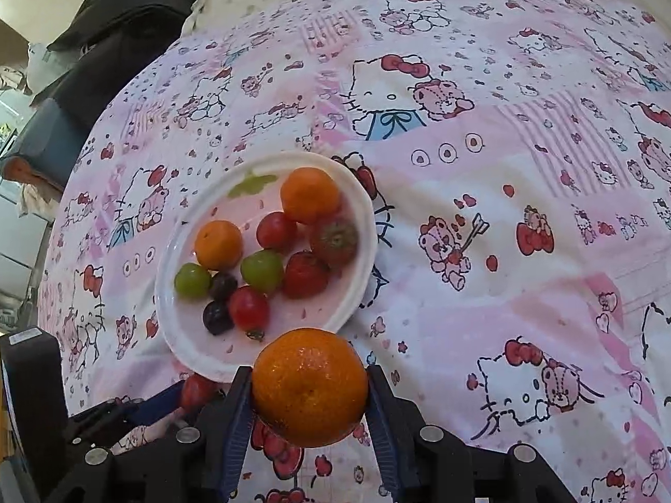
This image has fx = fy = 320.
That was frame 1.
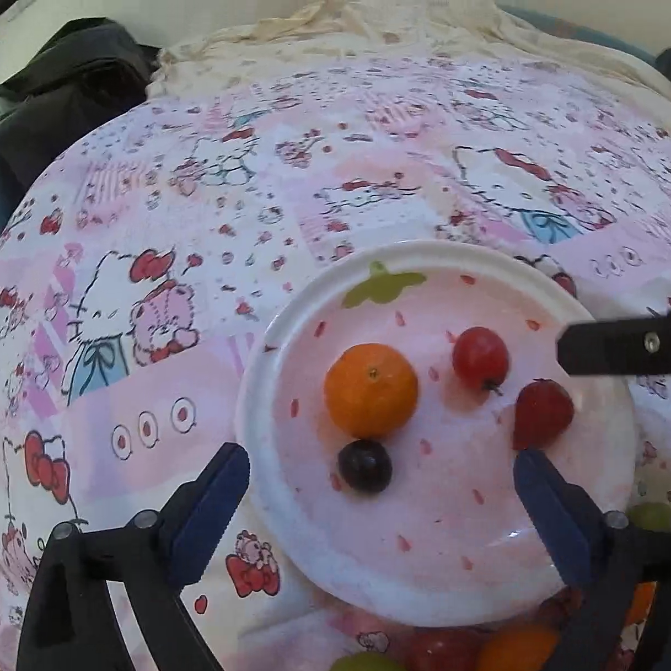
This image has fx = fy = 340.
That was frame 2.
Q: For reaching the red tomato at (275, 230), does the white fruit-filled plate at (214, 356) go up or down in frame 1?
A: up
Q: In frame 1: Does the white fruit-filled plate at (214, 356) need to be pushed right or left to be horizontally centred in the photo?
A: right
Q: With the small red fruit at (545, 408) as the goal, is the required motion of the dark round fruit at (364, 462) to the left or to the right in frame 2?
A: right
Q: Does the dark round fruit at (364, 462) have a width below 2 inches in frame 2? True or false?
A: true
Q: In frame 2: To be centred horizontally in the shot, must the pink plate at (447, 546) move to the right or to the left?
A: left
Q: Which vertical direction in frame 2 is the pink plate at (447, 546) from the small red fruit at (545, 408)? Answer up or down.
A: down
